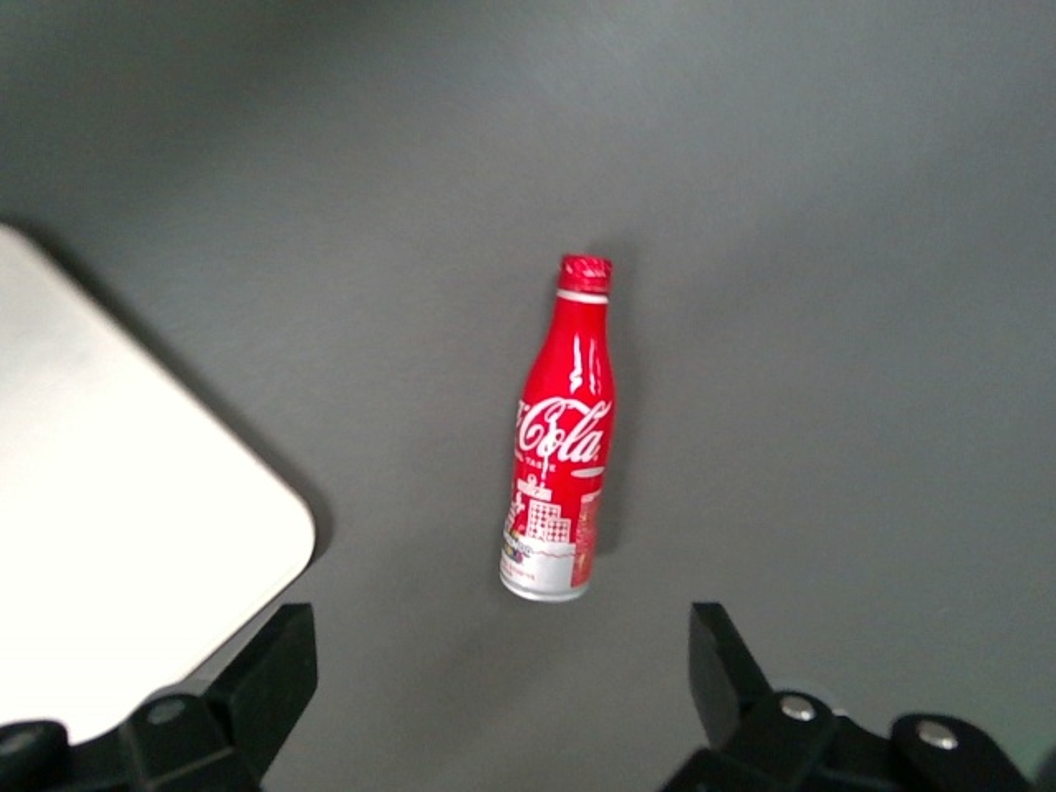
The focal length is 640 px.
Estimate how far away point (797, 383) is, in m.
0.370
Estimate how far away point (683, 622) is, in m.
0.398
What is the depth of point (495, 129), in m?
0.338
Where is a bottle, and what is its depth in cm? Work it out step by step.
Position in the image: (563, 446)
Edge pixels: (543, 600), (586, 255)
Size in pixels = √((586 - 543)² + (600 - 255)²) = 348 px
Physical size ≈ 18.3 cm
Depth = focal length × physical size / size in pixels = 640 × 18.3 / 348 = 33.7 cm
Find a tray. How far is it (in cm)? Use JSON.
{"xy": [114, 495], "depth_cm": 37.3}
